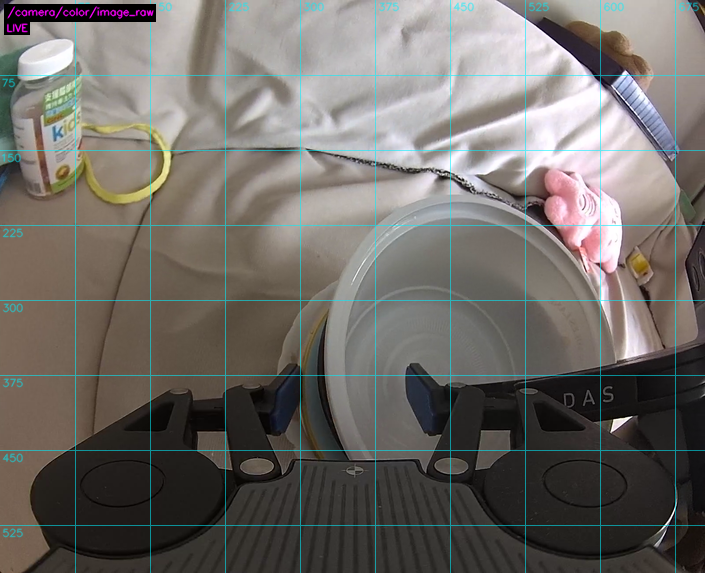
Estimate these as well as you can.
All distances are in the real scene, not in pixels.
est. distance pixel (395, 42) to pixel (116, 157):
35.9 cm.
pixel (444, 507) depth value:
4.8 cm.
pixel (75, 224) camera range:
23.6 cm.
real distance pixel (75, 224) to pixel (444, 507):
36.4 cm.
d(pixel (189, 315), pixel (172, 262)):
5.6 cm.
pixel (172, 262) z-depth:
25.6 cm.
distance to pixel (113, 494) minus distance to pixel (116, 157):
-25.1 cm.
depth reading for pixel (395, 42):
31.0 cm.
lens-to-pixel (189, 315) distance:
23.7 cm.
